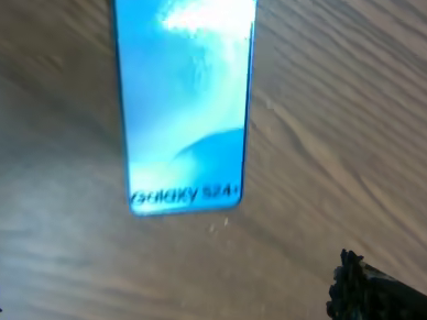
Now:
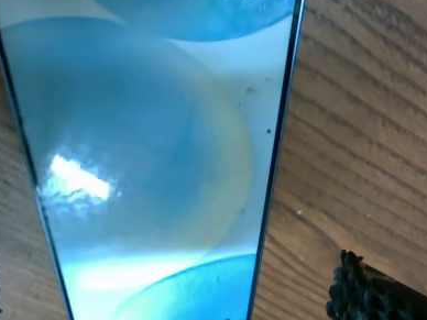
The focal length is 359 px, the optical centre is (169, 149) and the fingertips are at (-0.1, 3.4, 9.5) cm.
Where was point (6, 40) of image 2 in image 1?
out of view
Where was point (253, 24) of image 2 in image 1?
out of view
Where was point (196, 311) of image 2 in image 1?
[209, 175]
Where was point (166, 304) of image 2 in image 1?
[189, 168]
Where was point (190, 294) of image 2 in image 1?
[204, 160]
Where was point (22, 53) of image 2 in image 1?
out of view
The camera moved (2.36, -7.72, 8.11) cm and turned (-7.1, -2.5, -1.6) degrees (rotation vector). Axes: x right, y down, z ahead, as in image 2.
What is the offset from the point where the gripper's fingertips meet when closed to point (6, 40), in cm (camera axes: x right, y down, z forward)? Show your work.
In image 1: out of view, so can't triangulate
Depth ≈ 8.6 cm
Right of the camera = (x - centre x) * depth / focal length = (6 - 169) * 8.6 / 359 = -3.9 cm
Down from the camera = (y - centre y) * depth / focal length = (40 - 149) * 8.6 / 359 = -2.6 cm
Offset = (right, down, depth) - fingertips = (-3.9, -2.6, 8.6) - (-0.1, 3.4, 9.5) = (-3.8, -6.0, -0.9) cm
Between the fingers? no
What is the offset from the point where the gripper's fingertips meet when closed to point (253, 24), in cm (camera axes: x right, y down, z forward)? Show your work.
In image 1: out of view, so can't triangulate
Depth ≈ 8.8 cm
Right of the camera = (x - centre x) * depth / focal length = (253 - 169) * 8.8 / 359 = 2.1 cm
Down from the camera = (y - centre y) * depth / focal length = (24 - 149) * 8.8 / 359 = -3.1 cm
Offset = (right, down, depth) - fingertips = (2.1, -3.1, 8.8) - (-0.1, 3.4, 9.5) = (2.2, -6.5, -0.7) cm
Between the fingers? no
